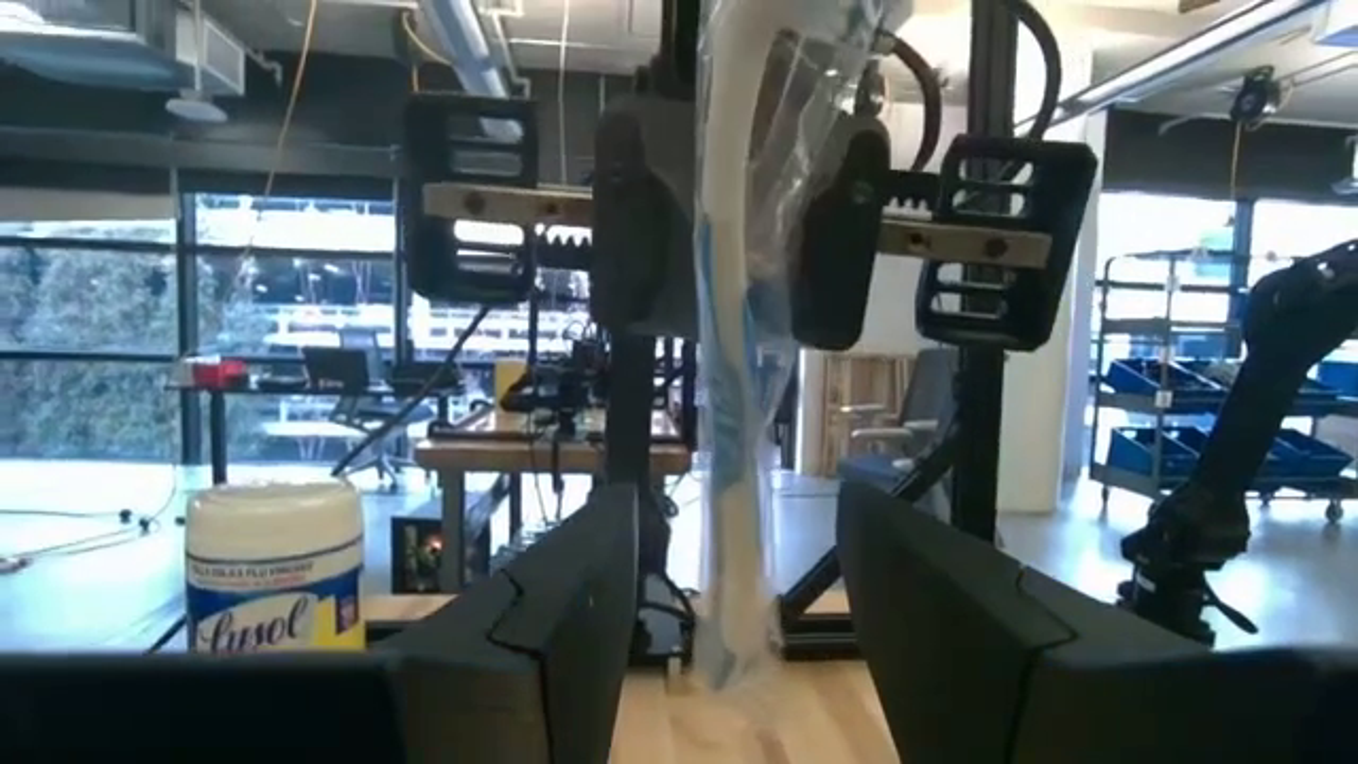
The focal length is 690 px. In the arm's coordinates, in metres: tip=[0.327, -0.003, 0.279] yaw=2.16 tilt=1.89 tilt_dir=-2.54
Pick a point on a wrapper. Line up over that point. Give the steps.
Wrapper: at (730, 425)
Where the gripper would land: (746, 508)
Offset right in the image ≈ -0.003 m
Offset up in the image ≈ 0.007 m
Image right, in the arm's axes = (cos(yaw), sin(yaw)) = (cos(2.16), sin(2.16)) = (-0.556, 0.831)
Image up, in the arm's axes = (-sin(yaw), cos(yaw)) = (-0.831, -0.556)
Move = offset right × image right + offset up × image up = -0.003 × (-0.556, 0.831) + 0.007 × (-0.831, -0.556) = (-0.004, -0.006) m
New position = tip + move = (0.327, -0.003) + (-0.004, -0.006) = (0.323, -0.009) m
Length of the move = √((-0.004)² + (-0.006)²) = 0.007 m
Lined up to begin with (within 0.02 m)? 0.007 < 0.02, so yes
